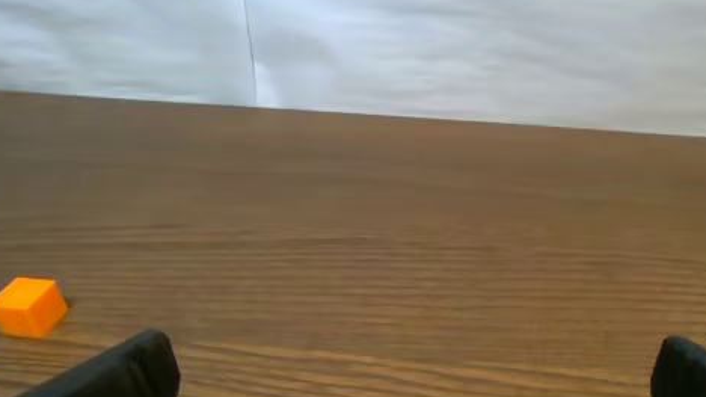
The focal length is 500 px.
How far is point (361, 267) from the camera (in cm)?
38.4
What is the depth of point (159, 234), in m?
0.408
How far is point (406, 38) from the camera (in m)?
0.576
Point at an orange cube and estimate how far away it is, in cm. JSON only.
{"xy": [24, 308], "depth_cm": 30.4}
